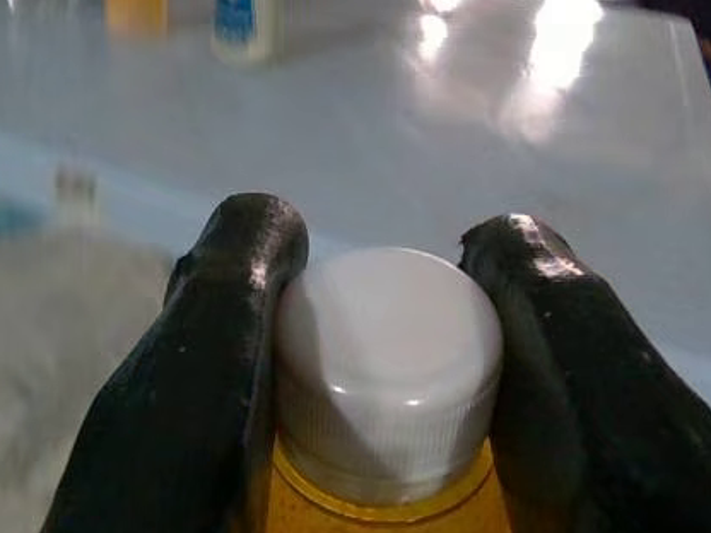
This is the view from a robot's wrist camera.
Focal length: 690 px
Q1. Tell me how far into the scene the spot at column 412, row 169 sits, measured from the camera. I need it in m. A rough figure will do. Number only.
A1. 0.44

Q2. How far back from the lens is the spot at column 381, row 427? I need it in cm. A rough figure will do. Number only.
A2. 7

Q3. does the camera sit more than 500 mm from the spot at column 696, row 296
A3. no

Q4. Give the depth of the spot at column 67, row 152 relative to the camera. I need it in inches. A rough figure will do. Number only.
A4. 16

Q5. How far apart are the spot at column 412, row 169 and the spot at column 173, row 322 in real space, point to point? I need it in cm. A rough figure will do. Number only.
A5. 39

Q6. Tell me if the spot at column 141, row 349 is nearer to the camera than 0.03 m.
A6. no

